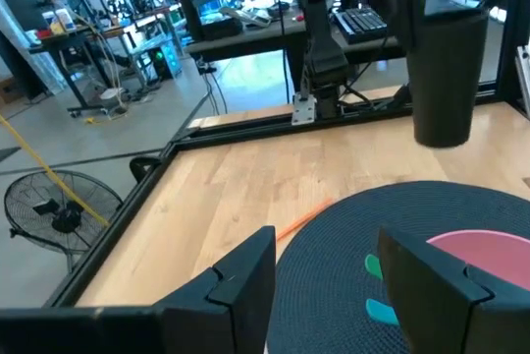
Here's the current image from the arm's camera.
How far from the tips of my gripper is the pink bowl at (520, 261) in centimetres? Roughly is fine.
=> 27
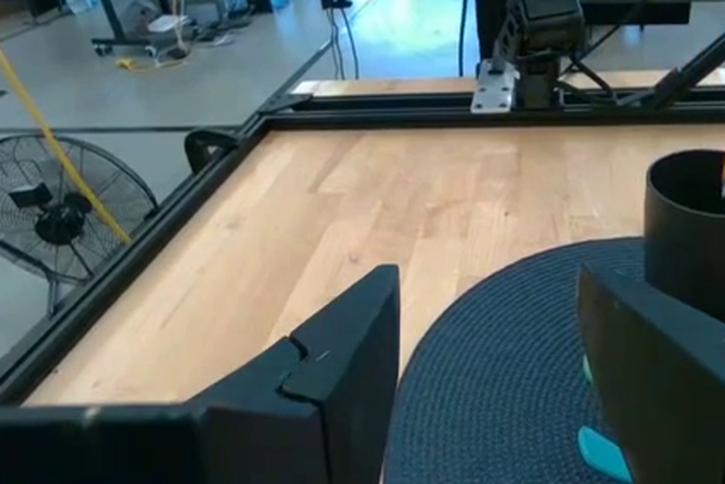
How far from the tips of my gripper is the cup at (712, 233) in centimetres? Roughly is fine.
=> 23
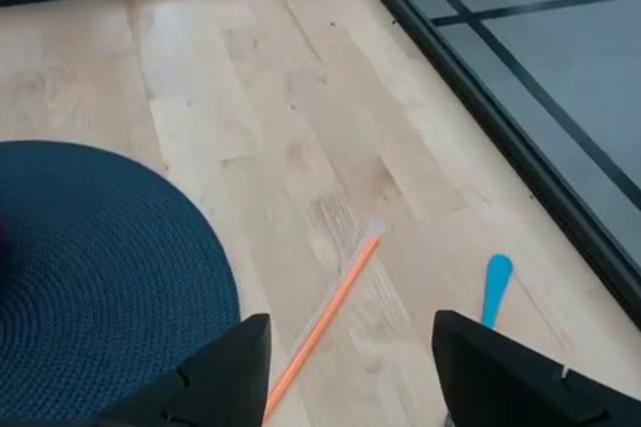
How far from the tips of my gripper is the orange stick at (368, 247) in centimetres? Roughly is fine.
=> 26
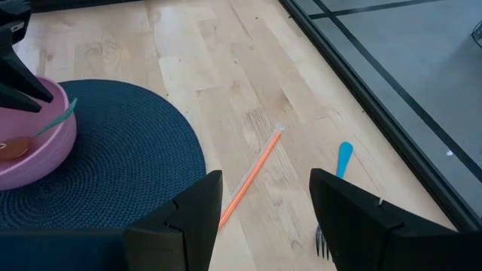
How far from the tips of my gripper is the orange stick at (239, 195) in centimetres? Roughly is fine.
=> 21
